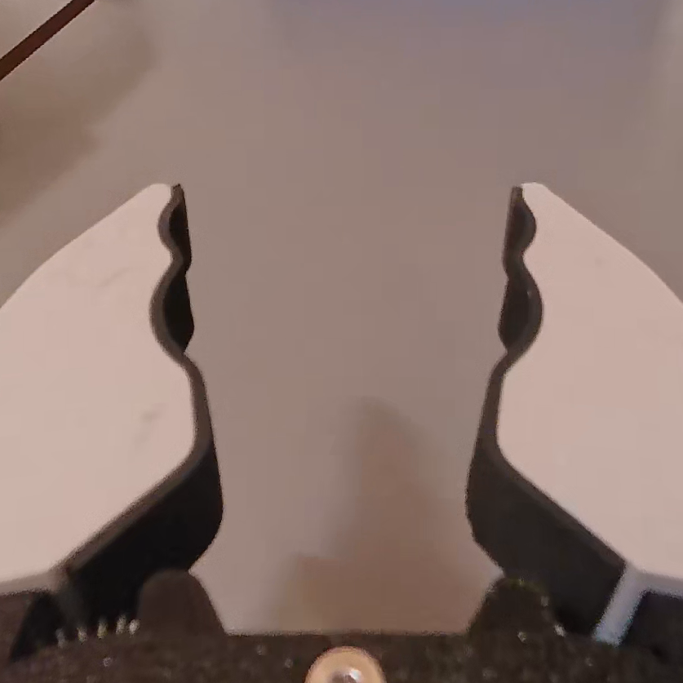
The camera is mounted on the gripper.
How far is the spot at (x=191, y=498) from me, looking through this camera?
About 7.4 cm

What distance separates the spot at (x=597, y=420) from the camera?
About 7.7 cm

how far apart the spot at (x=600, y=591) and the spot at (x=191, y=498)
About 4.2 cm

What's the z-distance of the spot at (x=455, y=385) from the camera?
About 22.8 cm

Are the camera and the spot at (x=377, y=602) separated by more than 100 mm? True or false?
True

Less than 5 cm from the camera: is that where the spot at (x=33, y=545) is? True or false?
False

